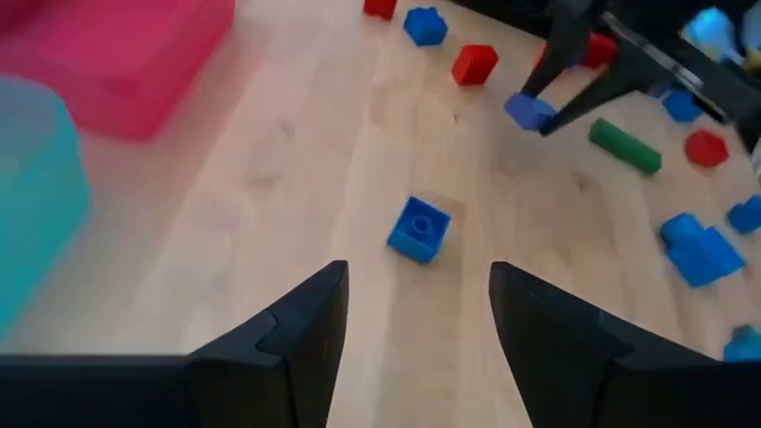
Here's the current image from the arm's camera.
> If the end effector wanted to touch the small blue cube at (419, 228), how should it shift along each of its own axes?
Right: 0.013 meters, down: 0.040 meters, forward: 0.145 meters
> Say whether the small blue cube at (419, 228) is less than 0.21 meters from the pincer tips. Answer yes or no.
Yes
